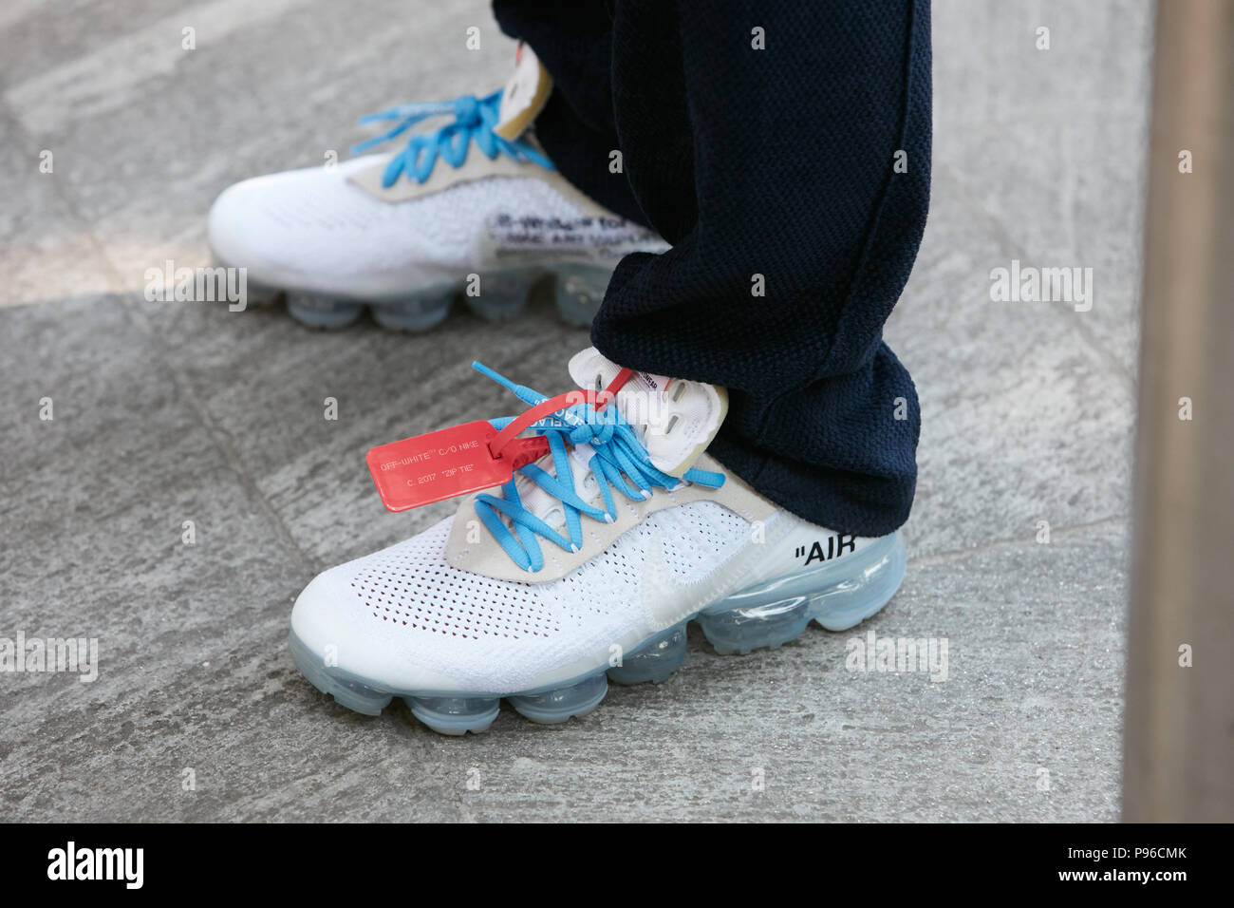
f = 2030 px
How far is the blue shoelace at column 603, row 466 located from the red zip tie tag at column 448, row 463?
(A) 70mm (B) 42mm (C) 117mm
(A)
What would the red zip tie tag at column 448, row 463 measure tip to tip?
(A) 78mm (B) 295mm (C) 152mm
(A)
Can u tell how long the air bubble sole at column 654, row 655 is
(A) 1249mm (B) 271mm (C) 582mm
(B)
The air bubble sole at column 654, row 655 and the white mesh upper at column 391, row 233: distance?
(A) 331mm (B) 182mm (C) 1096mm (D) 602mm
(A)
